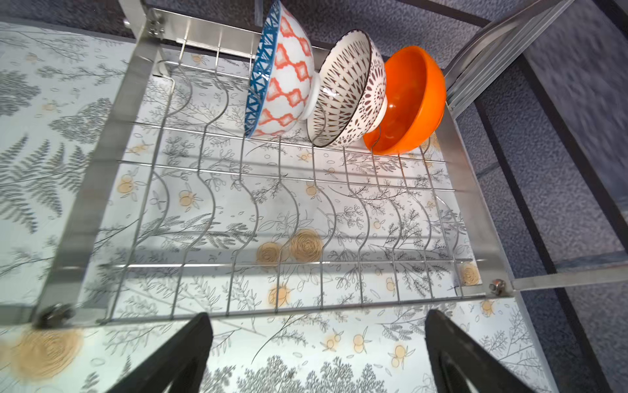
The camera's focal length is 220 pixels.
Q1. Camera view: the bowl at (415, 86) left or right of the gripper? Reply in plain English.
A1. Aligning the TCP with the bowl at (415, 86) requires a shift to the right.

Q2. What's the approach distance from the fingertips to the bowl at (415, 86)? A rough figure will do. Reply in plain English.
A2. Looking down the gripper's axis, the fingertips are behind the bowl at (415, 86) by 0.22 metres.

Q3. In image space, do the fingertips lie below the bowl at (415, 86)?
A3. Yes.

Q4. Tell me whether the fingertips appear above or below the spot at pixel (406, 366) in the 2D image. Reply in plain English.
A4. In the 2D image, the fingertips are above the spot at pixel (406, 366).

